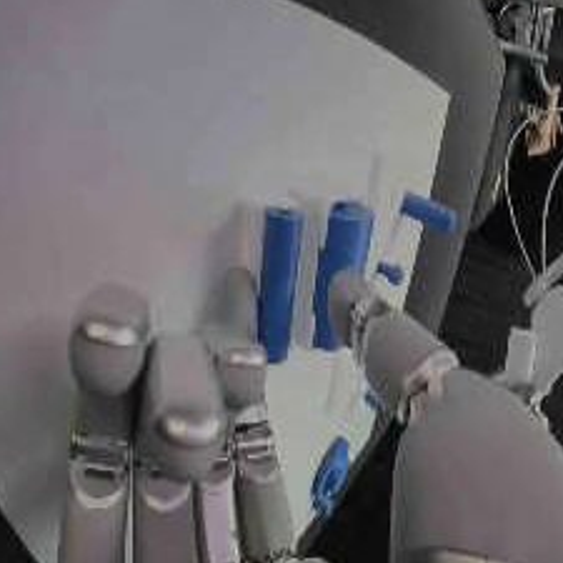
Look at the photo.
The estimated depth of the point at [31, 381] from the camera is 8.5 cm.
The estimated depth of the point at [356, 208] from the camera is 16.1 cm.
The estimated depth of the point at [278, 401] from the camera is 20.4 cm.
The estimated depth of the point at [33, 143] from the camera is 7.3 cm.
